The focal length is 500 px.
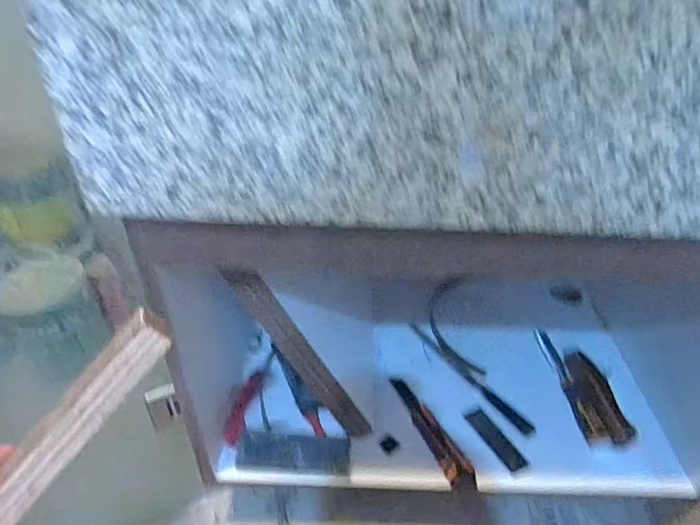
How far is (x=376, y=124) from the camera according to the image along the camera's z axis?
0.390 metres

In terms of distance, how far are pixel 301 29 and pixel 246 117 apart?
7.8cm

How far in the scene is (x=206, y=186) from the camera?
42.6 centimetres

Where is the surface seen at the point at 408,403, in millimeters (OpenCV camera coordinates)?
(104, 252, 870)

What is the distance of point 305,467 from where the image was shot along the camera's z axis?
2.485 ft

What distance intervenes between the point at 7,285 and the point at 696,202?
1.233 m

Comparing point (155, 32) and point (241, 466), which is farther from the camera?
point (241, 466)

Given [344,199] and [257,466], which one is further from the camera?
[257,466]

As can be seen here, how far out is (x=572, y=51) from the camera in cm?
35.4

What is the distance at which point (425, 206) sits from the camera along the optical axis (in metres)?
0.432

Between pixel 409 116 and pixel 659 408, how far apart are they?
73.9cm

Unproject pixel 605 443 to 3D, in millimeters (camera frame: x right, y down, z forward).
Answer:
(436, 309, 820)

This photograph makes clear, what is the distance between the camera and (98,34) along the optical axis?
0.359 meters

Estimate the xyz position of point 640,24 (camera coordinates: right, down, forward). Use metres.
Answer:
(0.201, -0.164, 0.342)

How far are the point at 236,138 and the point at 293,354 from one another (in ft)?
1.204

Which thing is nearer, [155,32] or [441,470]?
[155,32]

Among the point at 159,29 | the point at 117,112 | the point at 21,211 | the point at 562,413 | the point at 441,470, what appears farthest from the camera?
the point at 21,211

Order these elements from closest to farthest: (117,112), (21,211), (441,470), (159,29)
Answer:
(159,29), (117,112), (441,470), (21,211)

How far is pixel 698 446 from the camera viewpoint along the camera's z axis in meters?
0.757

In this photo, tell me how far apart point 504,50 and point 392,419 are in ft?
2.131

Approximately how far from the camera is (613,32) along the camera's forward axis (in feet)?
1.134

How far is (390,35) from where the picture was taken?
13.85 inches

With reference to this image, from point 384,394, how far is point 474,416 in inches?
6.48
